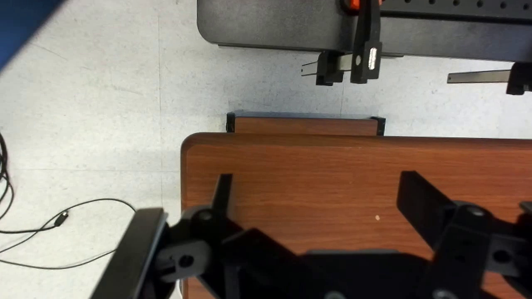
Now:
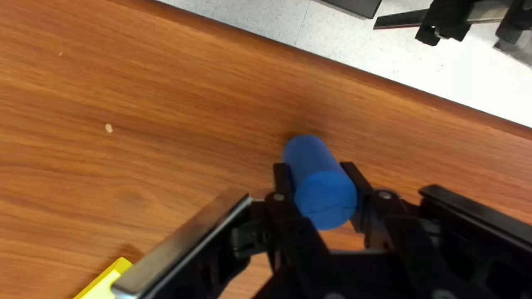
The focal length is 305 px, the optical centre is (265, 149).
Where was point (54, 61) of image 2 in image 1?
[347, 188]
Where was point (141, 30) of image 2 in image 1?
[393, 157]
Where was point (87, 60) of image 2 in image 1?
[365, 182]
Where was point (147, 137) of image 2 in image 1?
[400, 216]
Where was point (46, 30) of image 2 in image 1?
[343, 173]
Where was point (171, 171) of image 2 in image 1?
[416, 234]
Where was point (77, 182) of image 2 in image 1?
hidden
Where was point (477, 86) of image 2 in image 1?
hidden
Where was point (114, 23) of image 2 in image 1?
[379, 157]
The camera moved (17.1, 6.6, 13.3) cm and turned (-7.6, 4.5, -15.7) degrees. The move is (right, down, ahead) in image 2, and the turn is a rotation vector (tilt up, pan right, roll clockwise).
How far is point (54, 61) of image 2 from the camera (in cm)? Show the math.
Match in image 1: (347, 188)
Lens distortion: small
Without the rotation = (347, 188) rotated by (7.6, -4.5, 15.7) degrees = (314, 164)
Shift in x = 314 - 54 = 260 px
Pixels from centre = 314 - 265 = 49 px
Depth = (focal length * move right - pixels from centre * move ahead) / shift = (305 * 17.1 - 49 * 13.3) / 260 = (5215.5 - 651.7) / 260 = 4563.8 / 260 = 17.6 cm
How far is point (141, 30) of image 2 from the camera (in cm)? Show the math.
Match in image 1: (393, 157)
Lens distortion: small
Without the rotation = (393, 157) rotated by (7.6, -4.5, 15.7) degrees = (364, 147)
Shift in x = 364 - 141 = 223 px
Pixels from centre = 364 - 265 = 99 px
Depth = (focal length * move right - pixels from centre * move ahead) / shift = (305 * 17.1 - 99 * 13.3) / 223 = (5215.5 - 1316.7) / 223 = 3898.8 / 223 = 17.5 cm
